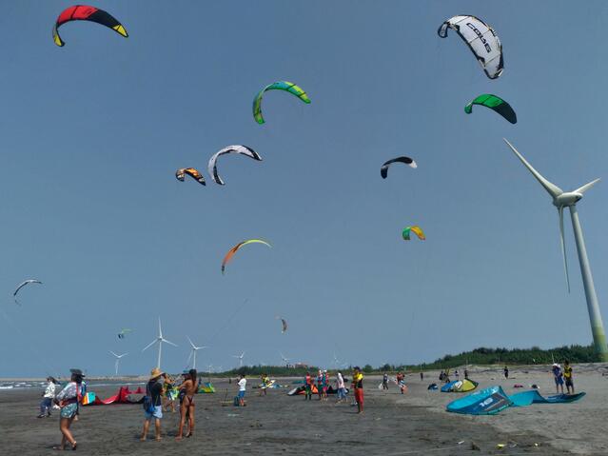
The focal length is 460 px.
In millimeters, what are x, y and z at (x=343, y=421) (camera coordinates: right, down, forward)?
(1300, 6284, 15093)

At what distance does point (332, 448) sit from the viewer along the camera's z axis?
9.95m

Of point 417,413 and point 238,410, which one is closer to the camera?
point 417,413

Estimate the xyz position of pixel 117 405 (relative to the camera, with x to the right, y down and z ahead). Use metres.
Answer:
(-10.16, 9.65, 25.31)

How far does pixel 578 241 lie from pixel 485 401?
34.7 m

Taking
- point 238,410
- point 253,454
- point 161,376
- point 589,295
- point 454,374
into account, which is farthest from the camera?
point 454,374

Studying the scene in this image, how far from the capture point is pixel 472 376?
48.6m

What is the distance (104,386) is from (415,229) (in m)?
56.5

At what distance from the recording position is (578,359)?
57445mm

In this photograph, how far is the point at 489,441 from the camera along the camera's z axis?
33.6 feet

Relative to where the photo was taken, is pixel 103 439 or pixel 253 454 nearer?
pixel 253 454

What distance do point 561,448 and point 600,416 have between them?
20.2 feet

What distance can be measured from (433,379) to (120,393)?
117 feet

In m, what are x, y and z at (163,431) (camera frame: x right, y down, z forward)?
(-4.07, 5.88, 13.40)

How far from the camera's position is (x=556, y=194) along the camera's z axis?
44.8 meters

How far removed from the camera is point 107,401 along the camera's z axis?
25.5m

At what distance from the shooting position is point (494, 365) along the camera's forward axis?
6239 centimetres

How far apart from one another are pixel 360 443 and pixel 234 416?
836 centimetres

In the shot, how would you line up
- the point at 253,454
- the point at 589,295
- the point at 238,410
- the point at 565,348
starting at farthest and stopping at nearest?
1. the point at 565,348
2. the point at 589,295
3. the point at 238,410
4. the point at 253,454

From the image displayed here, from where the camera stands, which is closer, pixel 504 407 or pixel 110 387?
pixel 504 407

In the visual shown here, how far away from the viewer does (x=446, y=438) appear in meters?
10.9

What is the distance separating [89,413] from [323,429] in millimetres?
12145

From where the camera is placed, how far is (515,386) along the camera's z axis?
3052 cm
